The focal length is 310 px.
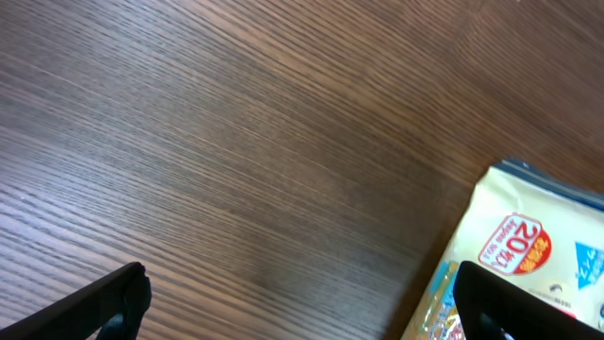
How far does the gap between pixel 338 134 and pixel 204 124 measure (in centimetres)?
7.5

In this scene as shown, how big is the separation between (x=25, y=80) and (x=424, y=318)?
0.273 meters

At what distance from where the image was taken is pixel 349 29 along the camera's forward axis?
16.2cm

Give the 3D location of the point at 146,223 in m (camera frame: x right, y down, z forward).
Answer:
(-0.091, 0.031, 0.178)

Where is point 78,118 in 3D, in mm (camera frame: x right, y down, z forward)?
(-117, -27, 158)

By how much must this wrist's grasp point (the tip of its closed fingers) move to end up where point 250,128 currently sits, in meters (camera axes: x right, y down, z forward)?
(-0.028, -0.057, 0.075)

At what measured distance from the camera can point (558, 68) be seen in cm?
18.2

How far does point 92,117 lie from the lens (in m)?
0.159

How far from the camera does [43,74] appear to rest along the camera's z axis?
0.151 metres

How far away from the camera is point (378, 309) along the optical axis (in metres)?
0.214

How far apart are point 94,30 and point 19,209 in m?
0.106

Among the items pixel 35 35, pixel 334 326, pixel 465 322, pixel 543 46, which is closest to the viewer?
pixel 465 322

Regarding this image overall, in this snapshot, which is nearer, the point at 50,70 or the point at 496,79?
the point at 50,70

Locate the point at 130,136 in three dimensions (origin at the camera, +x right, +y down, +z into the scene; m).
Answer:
(-0.093, -0.018, 0.164)

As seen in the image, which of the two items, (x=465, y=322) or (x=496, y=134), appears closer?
(x=465, y=322)

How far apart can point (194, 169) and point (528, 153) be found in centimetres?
20.7

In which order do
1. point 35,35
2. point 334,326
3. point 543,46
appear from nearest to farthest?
1. point 35,35
2. point 543,46
3. point 334,326

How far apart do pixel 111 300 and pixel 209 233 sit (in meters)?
0.107

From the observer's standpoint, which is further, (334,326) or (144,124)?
(334,326)

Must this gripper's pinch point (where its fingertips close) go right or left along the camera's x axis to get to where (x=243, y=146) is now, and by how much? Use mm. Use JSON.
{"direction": "left", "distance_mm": 33}

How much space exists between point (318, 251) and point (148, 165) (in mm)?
113

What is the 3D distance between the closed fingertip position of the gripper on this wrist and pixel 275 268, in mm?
105

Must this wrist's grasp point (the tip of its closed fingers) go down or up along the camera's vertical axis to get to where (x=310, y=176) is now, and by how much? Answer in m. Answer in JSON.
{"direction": "up", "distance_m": 0.031}

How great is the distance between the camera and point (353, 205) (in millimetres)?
190

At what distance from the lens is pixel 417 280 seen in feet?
0.691

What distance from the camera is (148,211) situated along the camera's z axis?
176 mm

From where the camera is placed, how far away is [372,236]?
7.77 inches
